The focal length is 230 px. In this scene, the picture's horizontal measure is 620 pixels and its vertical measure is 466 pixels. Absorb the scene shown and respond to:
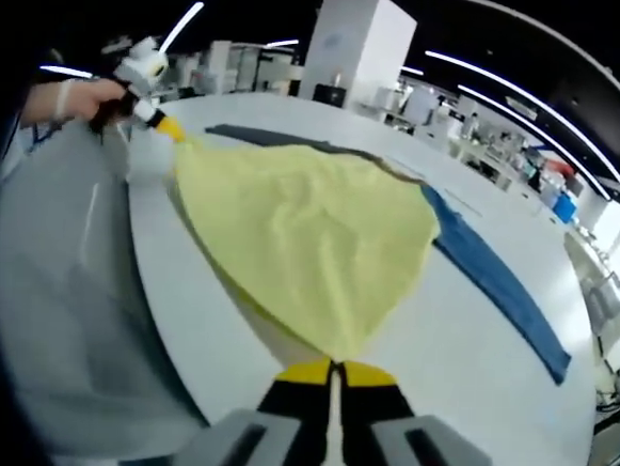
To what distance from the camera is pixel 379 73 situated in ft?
8.13

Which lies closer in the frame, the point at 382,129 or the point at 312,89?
the point at 382,129

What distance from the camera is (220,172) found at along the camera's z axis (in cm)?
32.7

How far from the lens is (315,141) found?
54.1 centimetres

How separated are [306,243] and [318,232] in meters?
0.02

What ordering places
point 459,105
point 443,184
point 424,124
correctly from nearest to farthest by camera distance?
point 443,184 → point 424,124 → point 459,105

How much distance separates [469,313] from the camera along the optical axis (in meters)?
0.19

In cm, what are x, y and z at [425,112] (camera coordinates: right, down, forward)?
(123.1, -138.8, 201.5)

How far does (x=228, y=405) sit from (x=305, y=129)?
0.68 meters

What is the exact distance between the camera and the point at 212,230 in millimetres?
229

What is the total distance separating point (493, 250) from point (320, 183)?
1.081 feet

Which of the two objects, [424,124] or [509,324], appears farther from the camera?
[424,124]

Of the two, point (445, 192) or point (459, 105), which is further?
point (459, 105)

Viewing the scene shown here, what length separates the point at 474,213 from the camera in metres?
0.41

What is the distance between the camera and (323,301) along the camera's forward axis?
178 millimetres

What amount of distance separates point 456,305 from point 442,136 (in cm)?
245.0

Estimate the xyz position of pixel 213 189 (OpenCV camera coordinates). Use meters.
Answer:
(-0.134, -0.062, 0.290)

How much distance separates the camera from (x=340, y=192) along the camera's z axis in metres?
0.33

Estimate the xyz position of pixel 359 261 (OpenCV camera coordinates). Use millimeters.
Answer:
(49, 28, 221)

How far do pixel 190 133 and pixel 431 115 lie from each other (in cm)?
245.3

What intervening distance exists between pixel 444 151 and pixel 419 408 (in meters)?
2.61

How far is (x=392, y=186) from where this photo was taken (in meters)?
0.39

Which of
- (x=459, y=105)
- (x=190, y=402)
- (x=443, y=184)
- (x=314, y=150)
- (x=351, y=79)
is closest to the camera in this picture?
(x=190, y=402)
